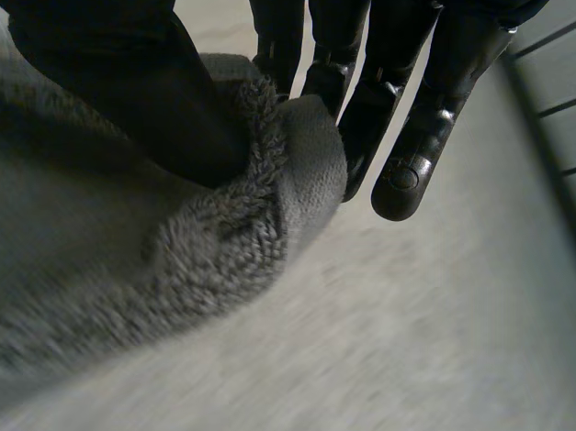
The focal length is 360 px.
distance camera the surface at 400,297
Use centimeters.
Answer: About 85.3cm.
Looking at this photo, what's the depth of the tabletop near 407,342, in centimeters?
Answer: About 84.0cm.
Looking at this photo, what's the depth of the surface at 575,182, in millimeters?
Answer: About 1535mm.
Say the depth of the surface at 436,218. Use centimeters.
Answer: About 100.5cm.
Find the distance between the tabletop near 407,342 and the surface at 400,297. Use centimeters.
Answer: About 10.3cm.
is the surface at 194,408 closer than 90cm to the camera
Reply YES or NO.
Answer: YES.
